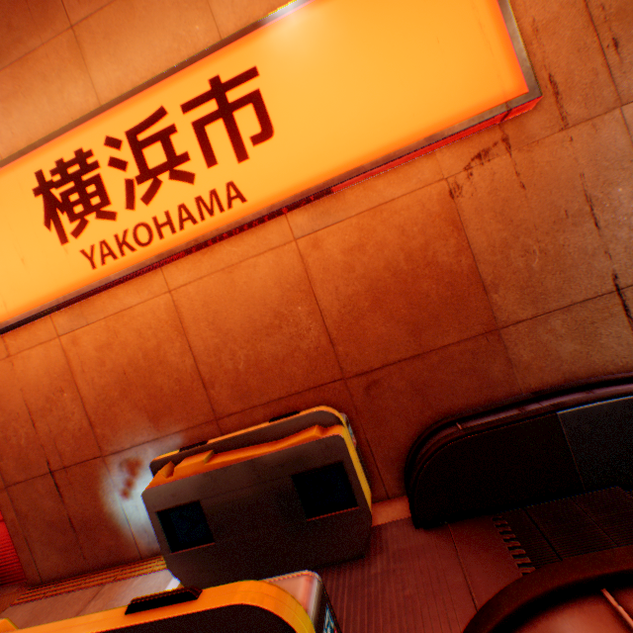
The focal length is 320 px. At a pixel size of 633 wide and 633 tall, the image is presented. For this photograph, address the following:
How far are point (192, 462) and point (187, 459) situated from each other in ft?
0.52

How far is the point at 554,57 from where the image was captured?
8.99 feet

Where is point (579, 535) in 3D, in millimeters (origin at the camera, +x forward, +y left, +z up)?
(2146, -1781, -1486)

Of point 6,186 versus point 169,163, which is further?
point 6,186

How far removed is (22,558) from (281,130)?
19.6 ft

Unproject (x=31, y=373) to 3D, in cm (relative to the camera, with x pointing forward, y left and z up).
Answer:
(380, 342, -68)

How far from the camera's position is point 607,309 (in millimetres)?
2812

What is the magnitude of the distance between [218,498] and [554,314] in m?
3.44

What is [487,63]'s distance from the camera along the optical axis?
2648mm

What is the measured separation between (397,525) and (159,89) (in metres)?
4.67

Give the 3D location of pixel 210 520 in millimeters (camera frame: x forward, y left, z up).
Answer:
(2811, 944, -1814)

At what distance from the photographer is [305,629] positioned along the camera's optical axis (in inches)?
41.6

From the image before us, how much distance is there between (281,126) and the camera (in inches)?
116

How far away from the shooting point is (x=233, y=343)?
3.38 meters

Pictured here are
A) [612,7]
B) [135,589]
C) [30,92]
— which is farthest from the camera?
[30,92]

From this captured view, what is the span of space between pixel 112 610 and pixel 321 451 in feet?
5.31

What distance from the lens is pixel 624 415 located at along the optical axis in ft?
7.88

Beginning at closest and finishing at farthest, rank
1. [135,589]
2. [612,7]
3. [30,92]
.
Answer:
[612,7] < [135,589] < [30,92]

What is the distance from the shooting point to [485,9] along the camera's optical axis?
262 centimetres

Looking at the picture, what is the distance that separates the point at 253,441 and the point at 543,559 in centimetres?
227

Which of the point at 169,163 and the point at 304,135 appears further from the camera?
the point at 169,163

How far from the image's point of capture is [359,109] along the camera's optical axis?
2.83 m
